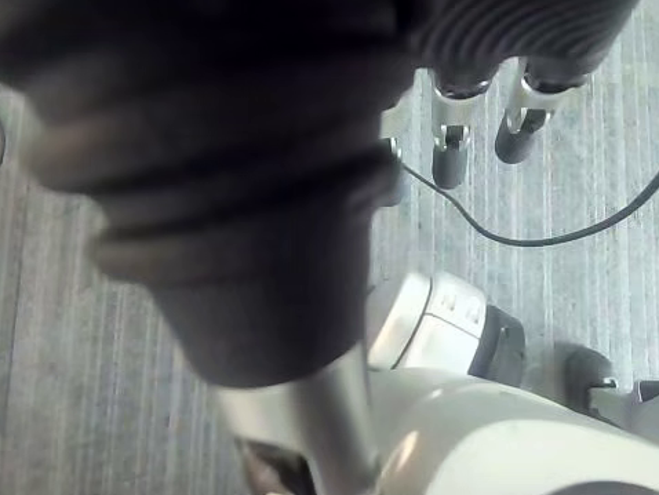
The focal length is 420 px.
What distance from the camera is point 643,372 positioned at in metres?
0.523

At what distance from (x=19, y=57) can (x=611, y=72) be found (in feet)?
2.431

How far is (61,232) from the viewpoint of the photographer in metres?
0.587

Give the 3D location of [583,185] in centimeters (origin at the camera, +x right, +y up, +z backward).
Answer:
(35.8, 8.7, -57.1)

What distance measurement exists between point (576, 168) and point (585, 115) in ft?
0.268

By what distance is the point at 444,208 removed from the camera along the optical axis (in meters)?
0.579

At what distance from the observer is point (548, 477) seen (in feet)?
0.288

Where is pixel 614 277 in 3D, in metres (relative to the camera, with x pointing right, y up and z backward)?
(0.389, -0.042, -0.546)

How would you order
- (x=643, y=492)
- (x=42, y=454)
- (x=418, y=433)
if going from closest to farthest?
(x=643, y=492)
(x=418, y=433)
(x=42, y=454)

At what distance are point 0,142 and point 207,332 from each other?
718 millimetres

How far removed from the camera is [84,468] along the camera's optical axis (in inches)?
21.24

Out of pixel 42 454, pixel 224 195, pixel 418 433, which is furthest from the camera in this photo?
pixel 42 454

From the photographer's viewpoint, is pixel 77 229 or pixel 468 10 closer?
pixel 468 10

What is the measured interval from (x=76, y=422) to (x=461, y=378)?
22.26 inches

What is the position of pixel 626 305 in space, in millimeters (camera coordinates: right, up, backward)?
(402, -79, -538)

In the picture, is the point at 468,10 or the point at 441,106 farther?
the point at 441,106

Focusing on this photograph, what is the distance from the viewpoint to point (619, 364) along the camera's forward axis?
20.81 inches

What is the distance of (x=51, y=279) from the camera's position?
578 mm

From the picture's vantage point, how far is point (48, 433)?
54.7cm

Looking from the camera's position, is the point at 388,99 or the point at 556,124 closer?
the point at 388,99

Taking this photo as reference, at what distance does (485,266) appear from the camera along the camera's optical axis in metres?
0.563

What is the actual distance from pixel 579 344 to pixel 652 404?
19.2 cm

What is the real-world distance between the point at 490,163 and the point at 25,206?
2.110 feet
